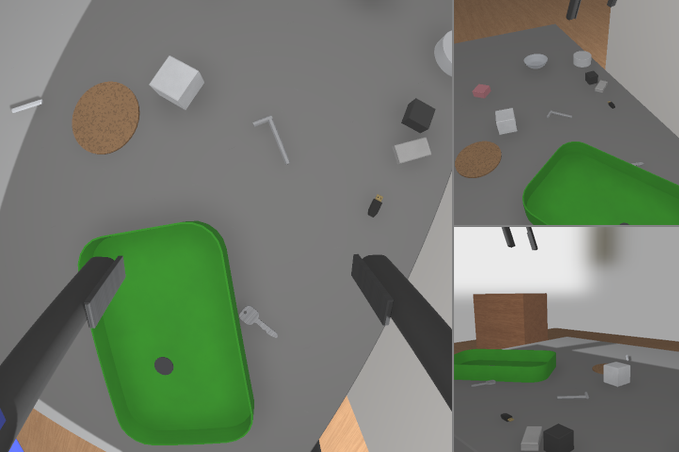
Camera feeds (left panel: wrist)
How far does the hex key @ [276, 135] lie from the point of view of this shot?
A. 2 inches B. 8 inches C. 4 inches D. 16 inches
D
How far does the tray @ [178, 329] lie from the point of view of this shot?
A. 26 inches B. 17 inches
B
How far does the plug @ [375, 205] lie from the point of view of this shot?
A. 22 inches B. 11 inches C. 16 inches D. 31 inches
C
